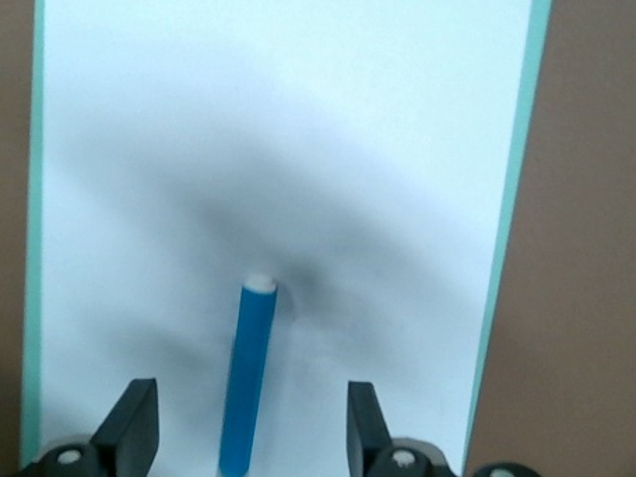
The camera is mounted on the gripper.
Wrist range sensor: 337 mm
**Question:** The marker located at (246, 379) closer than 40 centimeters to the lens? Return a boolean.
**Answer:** true

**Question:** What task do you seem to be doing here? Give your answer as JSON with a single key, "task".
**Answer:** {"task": "probably grasping or placing the blue, marker-like stick between the gripper's fingers"}

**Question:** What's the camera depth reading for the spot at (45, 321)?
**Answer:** 25.6 centimeters

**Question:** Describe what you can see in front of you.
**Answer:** A blue stick with a white end, which looks like a marker, is over a white surface edged in teal green. Brown areas show on both sides, and soft shadows fall across the white surface. My two black gripper fingers are at the bottom of the view, on either side of the stick.

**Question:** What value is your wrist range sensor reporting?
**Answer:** My wrist range sensor reads 337 mm.

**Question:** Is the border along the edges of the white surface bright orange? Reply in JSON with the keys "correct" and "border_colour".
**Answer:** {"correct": false, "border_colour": "teal green"}

